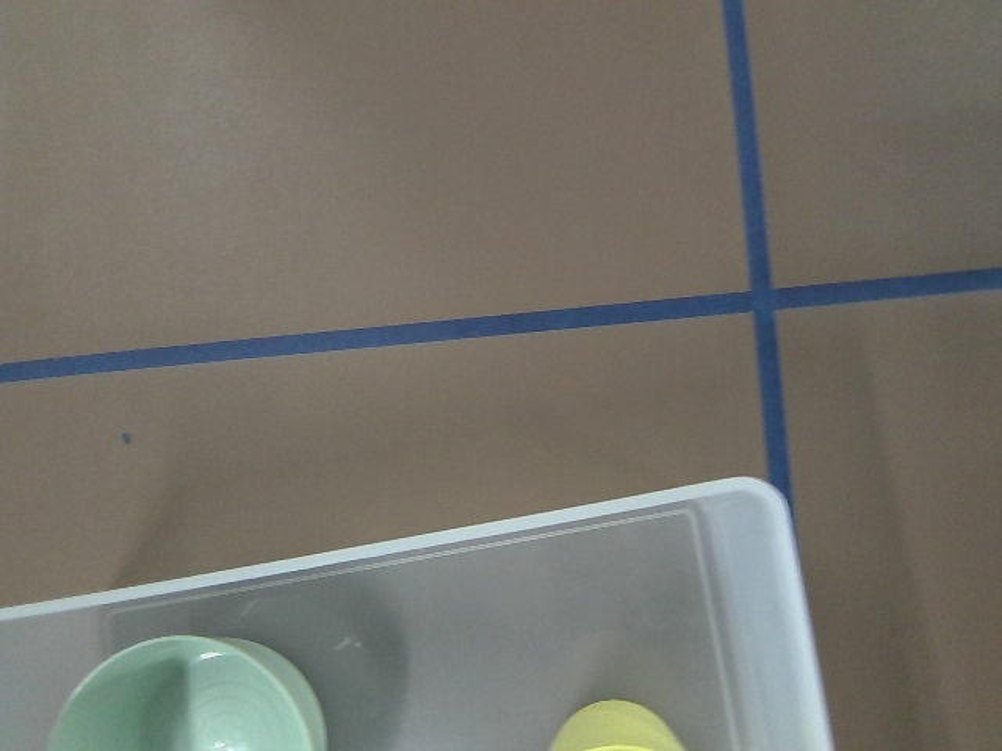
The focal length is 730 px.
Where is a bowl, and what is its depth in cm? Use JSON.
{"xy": [173, 692], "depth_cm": 35.0}
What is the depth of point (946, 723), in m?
0.32
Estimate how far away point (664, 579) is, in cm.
33.4
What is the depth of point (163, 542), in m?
0.36
